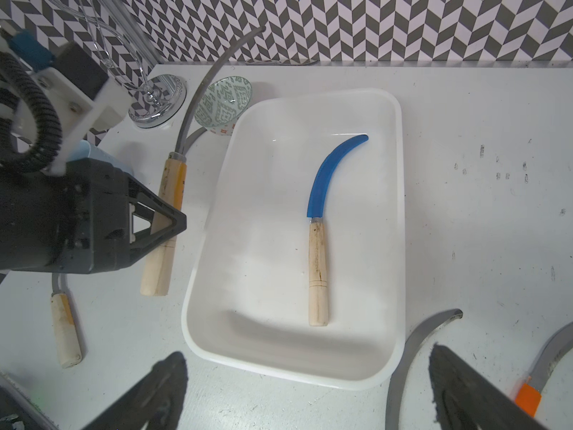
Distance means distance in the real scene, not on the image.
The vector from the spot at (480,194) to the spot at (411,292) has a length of 161 mm.
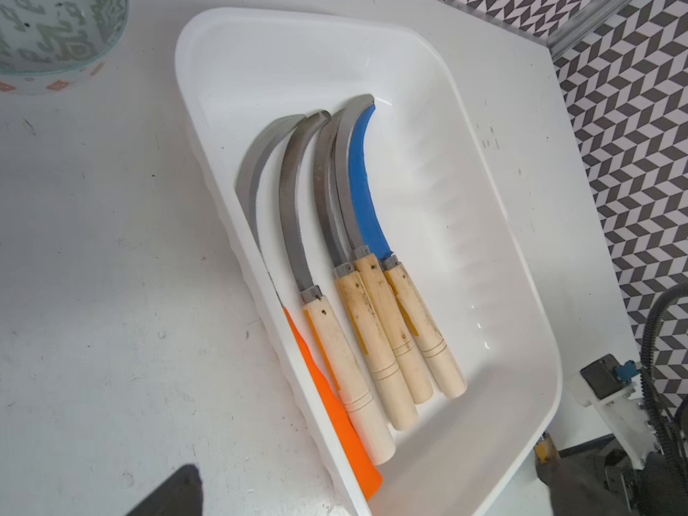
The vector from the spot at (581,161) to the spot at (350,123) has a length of 529 mm.
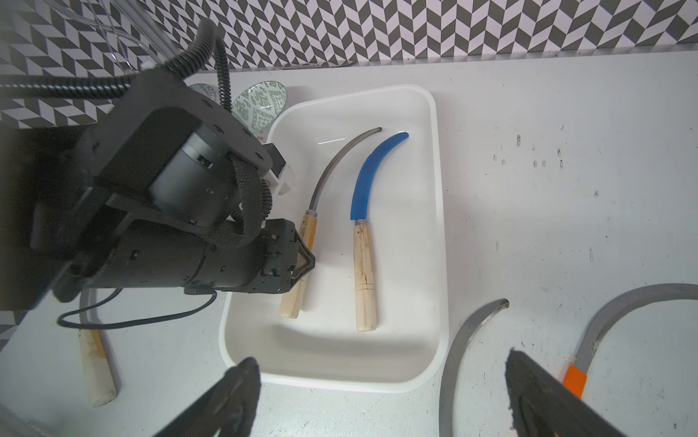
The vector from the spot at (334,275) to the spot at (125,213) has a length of 234 mm.
